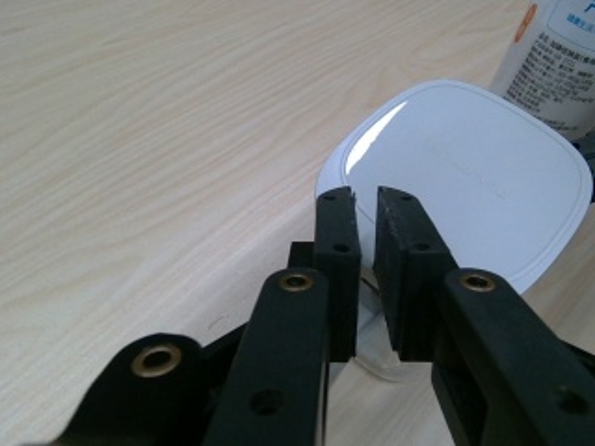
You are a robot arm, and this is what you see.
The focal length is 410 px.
For this image, is the camera closer to pixel (x=475, y=281) or not, when compared with pixel (x=411, y=406)? Answer: yes
Estimate how far from the lens pixel (x=484, y=145) is. Answer: 125 mm
How far is pixel (x=380, y=86) from where the picture was taken? Answer: 332 mm
Kindly provide the distance between pixel (x=484, y=145) and pixel (x=475, y=281). Answer: 69 mm
Pick the farther one: pixel (x=465, y=227) or pixel (x=19, y=110). Answer: pixel (x=19, y=110)
